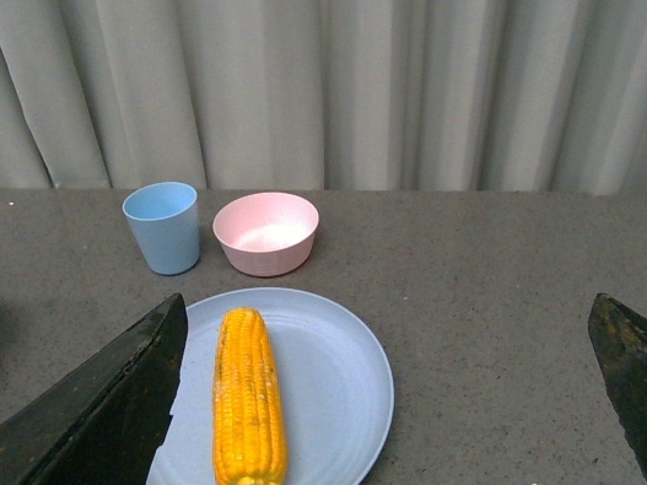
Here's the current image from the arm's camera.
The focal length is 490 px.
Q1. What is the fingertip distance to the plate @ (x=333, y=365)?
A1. ~13.7 in.

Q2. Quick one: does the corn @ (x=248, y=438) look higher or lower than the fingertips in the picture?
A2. Lower.

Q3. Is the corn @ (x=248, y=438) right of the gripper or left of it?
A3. Left.

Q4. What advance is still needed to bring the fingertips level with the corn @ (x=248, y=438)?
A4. ~4.8 in.

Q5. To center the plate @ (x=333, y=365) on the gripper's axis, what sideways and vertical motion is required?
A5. Left: 0.5 in, down: 10.7 in.

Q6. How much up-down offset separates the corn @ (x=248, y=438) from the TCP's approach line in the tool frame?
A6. Down: 9.0 in.

